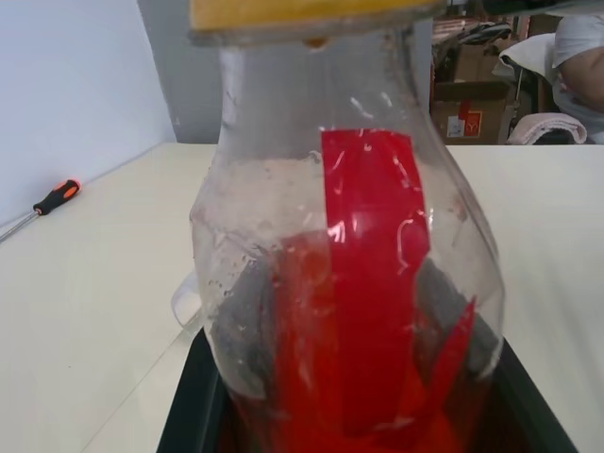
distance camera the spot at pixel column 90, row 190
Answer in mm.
Looks like 653 millimetres.
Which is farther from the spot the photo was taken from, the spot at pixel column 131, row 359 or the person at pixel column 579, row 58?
The person at pixel column 579, row 58, I'd say.
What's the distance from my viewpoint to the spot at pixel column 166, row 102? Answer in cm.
The camera is 88.7 centimetres from the spot at pixel column 166, row 102.
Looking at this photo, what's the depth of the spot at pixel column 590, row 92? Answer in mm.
I'd estimate 868 millimetres.
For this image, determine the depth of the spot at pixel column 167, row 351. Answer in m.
About 0.298 metres from the camera.
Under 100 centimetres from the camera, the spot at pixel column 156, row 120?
Yes.
